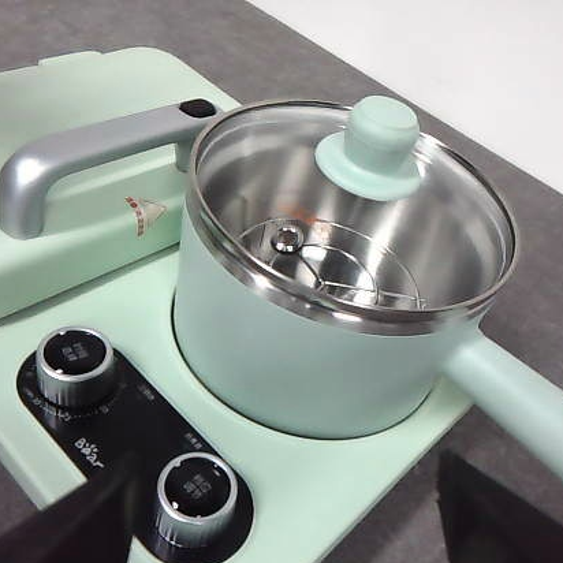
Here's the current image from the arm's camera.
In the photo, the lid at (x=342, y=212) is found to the right of the gripper.
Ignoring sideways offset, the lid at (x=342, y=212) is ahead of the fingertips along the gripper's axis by 20.7 cm.
